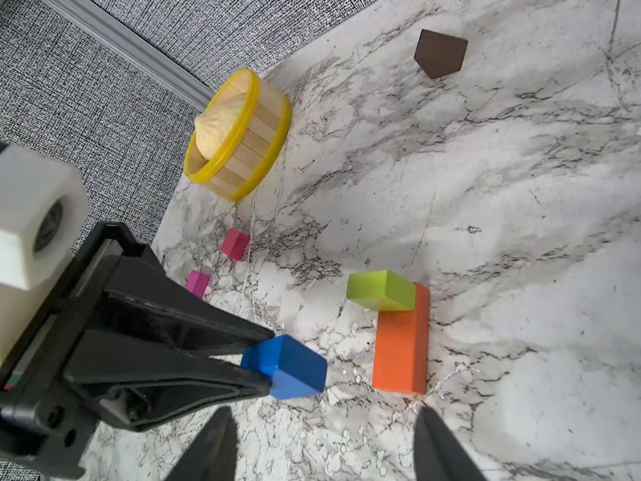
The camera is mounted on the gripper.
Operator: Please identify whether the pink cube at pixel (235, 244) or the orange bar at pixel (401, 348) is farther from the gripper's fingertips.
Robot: the pink cube
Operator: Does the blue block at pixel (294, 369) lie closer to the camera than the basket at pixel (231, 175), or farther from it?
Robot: closer
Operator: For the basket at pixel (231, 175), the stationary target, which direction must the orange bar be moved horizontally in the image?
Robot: left
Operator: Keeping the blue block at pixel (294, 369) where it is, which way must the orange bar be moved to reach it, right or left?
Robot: left
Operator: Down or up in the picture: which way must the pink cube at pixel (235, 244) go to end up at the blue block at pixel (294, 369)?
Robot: down
